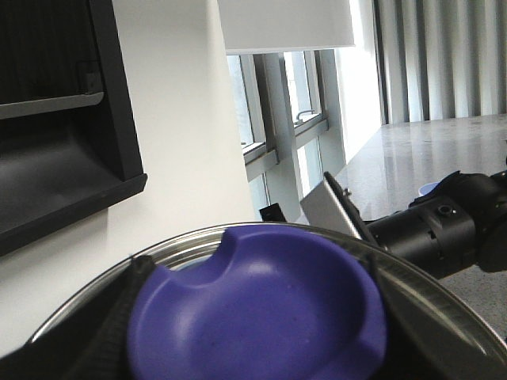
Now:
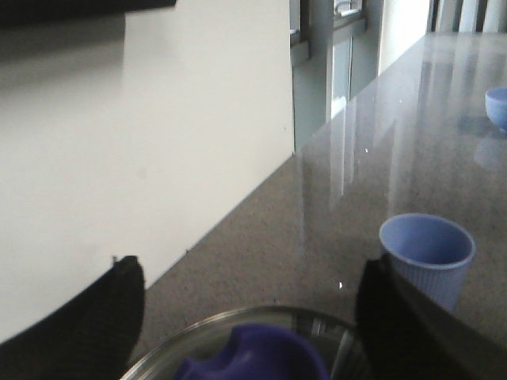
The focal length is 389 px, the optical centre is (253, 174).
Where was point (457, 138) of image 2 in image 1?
hidden
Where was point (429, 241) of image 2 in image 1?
hidden
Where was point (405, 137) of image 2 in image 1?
hidden
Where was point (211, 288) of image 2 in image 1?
out of view
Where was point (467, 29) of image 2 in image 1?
[417, 119]
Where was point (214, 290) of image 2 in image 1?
out of view
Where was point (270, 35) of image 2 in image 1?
[227, 172]
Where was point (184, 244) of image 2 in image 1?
hidden
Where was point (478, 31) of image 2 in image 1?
[426, 120]
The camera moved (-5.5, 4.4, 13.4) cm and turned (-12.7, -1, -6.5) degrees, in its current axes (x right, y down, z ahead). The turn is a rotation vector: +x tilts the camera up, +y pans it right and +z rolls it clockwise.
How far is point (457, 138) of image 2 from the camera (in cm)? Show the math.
Match in image 1: hidden, so can't triangulate
Depth ≈ 82.9 cm
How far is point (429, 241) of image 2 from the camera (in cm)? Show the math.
Match in image 1: hidden, so can't triangulate
Depth ≈ 40.4 cm
